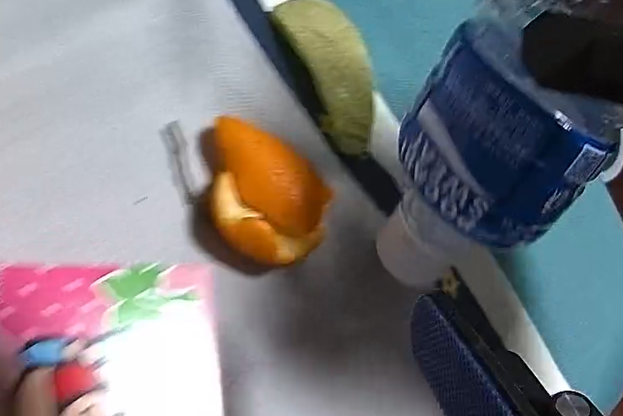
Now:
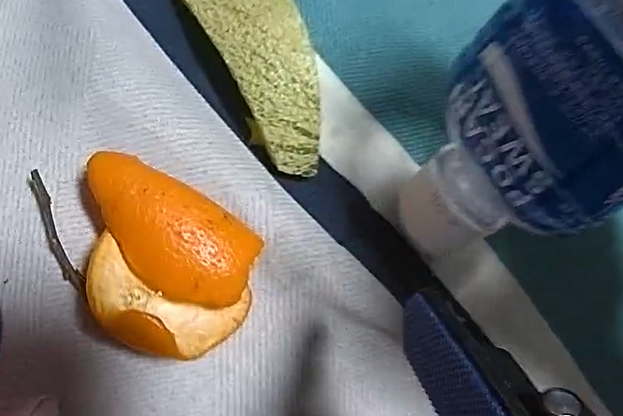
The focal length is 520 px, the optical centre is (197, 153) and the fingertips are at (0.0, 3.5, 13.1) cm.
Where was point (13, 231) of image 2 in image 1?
[152, 161]
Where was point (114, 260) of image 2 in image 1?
[232, 188]
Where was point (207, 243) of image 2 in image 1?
[296, 185]
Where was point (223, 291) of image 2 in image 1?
[305, 222]
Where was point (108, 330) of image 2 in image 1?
[225, 235]
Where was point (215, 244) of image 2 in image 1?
[301, 187]
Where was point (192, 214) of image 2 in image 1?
[288, 164]
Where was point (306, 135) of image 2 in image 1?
[363, 128]
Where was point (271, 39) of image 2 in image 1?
[345, 59]
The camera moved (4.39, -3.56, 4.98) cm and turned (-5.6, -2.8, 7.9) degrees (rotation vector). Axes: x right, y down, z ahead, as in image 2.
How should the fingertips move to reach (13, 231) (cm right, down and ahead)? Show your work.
In image 1: (152, 161)
Lens distortion: small
Corrected for the turn = (152, 161) rotated by (5.6, 2.8, -7.9) degrees = (175, 115)
Parallax in x = 175 − 13 = 162 px
Pixels from centre = 175 − 197 = -22 px
Depth = (focal length × move right − pixels from centre × move ahead) / parallax = (520 × 4.39 − (-22) × 4.98) / 162 = (2282.8 − (-109.56)) / 162 = 2392.36 / 162 = 14.8 cm
Right of the camera ≈ -5.6 cm
Down from the camera ≈ 2.3 cm
Offset = (right, down, depth) − fingertips = (-5.6, 2.3, 14.8) − (0.0, 3.5, 13.1) = (-5.6, -1.2, 1.7) cm
Is that point where the fingertips would close? no
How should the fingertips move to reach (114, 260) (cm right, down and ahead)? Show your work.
In image 1: (232, 188)
Lens distortion: small
Corrected for the turn = (232, 188) rotated by (5.6, 2.8, -7.9) degrees = (259, 130)
Parallax in x = 259 − 114 = 145 px
Pixels from centre = 259 − 197 = 62 px
Depth = (focal length × move right − pixels from centre × move ahead) / parallax = (520 × 4.39 − 62 × 4.98) / 145 = (2282.8 − 308.76) / 145 = 1974.04 / 145 = 13.6 cm
Right of the camera = (x − centre x) × depth / focal length = (114 − 197) × 13.6 / 520 = -2.2 cm
Down from the camera = (y − centre y) × depth / focal length = (260 − 153) × 13.6 / 520 = 2.8 cm
Offset = (right, down, depth) − fingertips = (-2.2, 2.8, 13.6) − (0.0, 3.5, 13.1) = (-2.2, -0.7, 0.5) cm
Is that point where the fingertips would close? maybe
